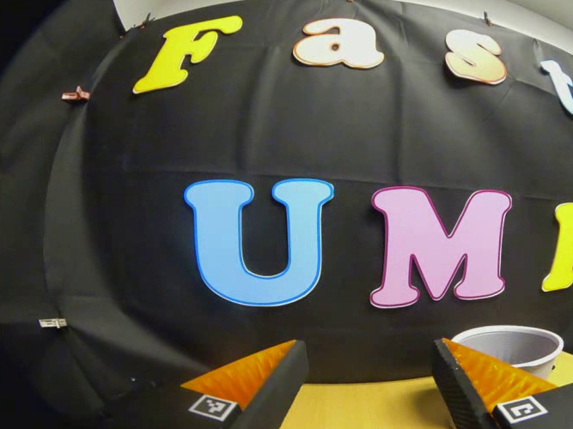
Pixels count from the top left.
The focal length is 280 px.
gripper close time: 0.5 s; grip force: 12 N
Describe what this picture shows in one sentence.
A two-fingered gripper with orange pads points towards a black cloth backdrop decorated with large colourful letters, with a round container on the table below.
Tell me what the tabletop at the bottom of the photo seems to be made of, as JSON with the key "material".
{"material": "wood"}
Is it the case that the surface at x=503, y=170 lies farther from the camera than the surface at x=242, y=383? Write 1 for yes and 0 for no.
1
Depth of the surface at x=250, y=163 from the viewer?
~59.2 centimetres
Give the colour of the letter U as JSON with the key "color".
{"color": "blue"}
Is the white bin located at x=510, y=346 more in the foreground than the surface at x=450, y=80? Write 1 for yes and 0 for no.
1
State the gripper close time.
0.5 s
